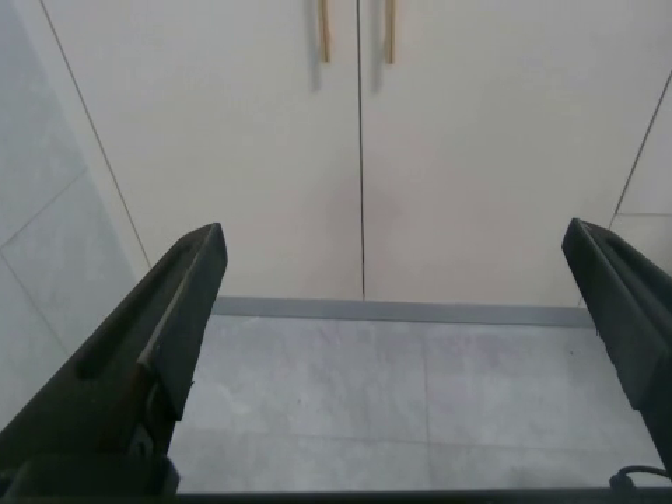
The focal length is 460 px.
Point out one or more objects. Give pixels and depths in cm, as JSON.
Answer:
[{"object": "floor", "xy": [380, 378], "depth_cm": 91.7}, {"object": "cabinet doors", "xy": [506, 140], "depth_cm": 68.0}]

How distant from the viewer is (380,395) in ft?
2.920

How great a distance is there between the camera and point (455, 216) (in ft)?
2.556

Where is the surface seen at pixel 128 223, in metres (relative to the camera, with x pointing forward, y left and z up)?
(0.838, 0.373, 0.052)

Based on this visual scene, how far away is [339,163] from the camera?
0.734 meters

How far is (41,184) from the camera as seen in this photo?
66.9 cm

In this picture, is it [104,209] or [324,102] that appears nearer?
[324,102]

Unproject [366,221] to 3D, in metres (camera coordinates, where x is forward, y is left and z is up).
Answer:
(0.806, -0.054, 0.053)

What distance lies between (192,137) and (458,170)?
0.423m

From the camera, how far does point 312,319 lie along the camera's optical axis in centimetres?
104.0

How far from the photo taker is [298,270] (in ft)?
2.923

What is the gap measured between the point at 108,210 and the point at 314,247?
1.206 ft

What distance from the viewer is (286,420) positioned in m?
0.861

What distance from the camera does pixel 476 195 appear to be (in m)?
0.748

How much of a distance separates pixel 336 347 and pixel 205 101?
56.2 centimetres

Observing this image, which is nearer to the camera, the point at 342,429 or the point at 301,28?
the point at 301,28

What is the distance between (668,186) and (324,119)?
57.6 centimetres
